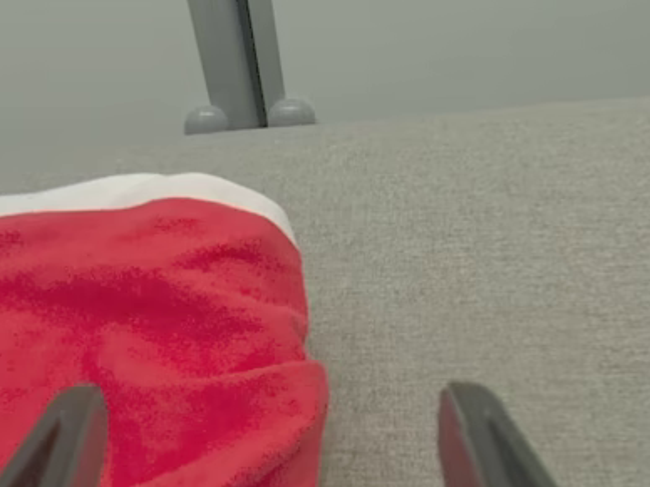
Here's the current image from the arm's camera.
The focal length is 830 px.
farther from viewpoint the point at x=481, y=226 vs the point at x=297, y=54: the point at x=297, y=54
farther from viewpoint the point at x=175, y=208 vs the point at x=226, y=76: the point at x=226, y=76
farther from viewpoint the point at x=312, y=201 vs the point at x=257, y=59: the point at x=257, y=59
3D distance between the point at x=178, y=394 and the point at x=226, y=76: 22 inches
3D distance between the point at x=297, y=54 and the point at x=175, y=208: 20 inches
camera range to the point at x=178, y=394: 6 inches
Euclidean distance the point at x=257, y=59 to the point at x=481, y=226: 17 inches
